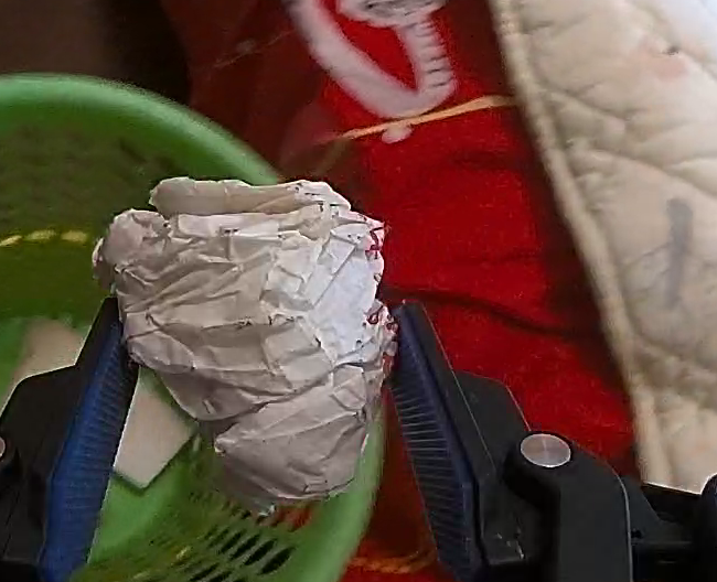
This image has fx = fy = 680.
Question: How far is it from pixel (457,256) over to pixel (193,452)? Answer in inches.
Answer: 9.6

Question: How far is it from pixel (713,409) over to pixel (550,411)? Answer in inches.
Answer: 2.8

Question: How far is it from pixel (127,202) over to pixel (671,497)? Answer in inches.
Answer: 12.3

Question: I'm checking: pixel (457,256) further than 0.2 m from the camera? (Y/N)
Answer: Y.

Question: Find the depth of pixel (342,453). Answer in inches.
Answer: 4.2

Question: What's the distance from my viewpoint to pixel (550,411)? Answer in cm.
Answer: 28.9

